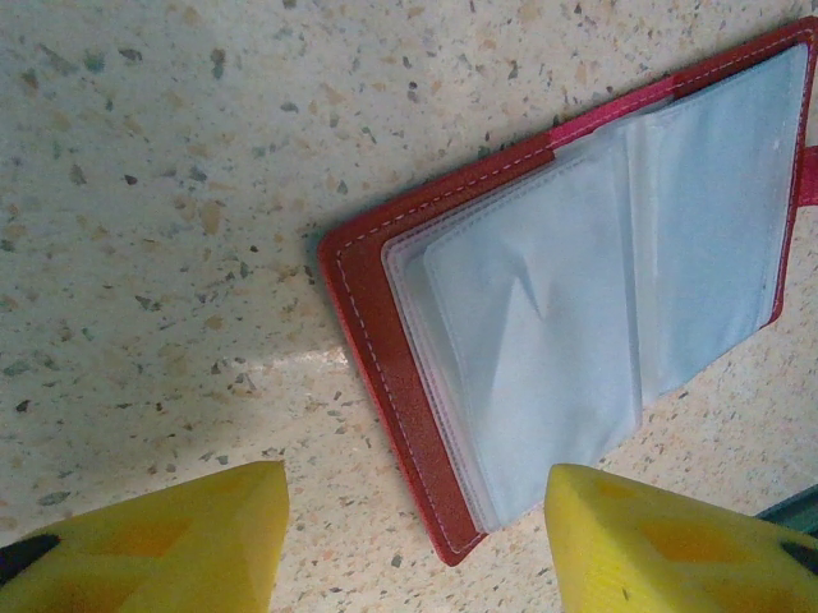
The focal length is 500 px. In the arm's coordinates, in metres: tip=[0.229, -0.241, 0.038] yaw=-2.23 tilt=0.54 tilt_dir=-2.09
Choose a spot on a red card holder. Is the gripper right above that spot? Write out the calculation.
Red card holder: at (350, 249)
Where the gripper would land: (353, 411)
Error right in the image ~ -0.001 m
Error up in the image ~ 0.040 m
Image right, in the arm's axes = (cos(yaw), sin(yaw)) = (cos(-2.23), sin(-2.23)) = (-0.612, -0.790)
Image up, in the arm's axes = (-sin(yaw), cos(yaw)) = (0.790, -0.612)
Move = error right * image right + error up * image up = -0.001 * (-0.612, -0.790) + 0.040 * (0.790, -0.612) = (0.032, -0.024) m
Goal = tip + move = (0.229, -0.241) + (0.032, -0.024) = (0.261, -0.265) m
Length of the move = sqrt(0.032**2 + (-0.024)**2) = 0.040 m
Lined up (within 0.02 m)? 0.040 >= 0.02, so no
